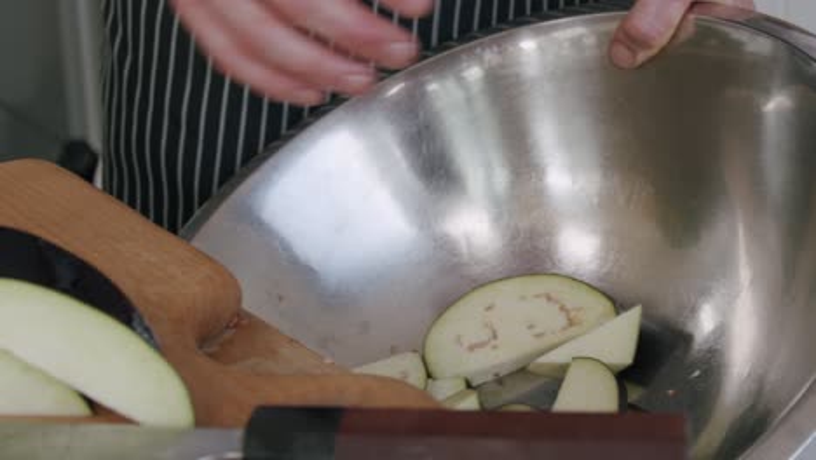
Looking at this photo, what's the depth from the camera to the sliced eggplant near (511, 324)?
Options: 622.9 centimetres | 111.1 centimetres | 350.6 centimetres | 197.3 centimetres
111.1 centimetres
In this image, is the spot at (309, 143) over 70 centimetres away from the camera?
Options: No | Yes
Yes
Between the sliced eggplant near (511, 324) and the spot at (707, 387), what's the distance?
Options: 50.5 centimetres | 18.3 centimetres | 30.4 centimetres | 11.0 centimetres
11.0 centimetres
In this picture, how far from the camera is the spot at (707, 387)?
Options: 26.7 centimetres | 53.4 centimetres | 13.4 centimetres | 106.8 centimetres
106.8 centimetres
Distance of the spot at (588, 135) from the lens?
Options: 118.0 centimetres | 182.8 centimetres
118.0 centimetres
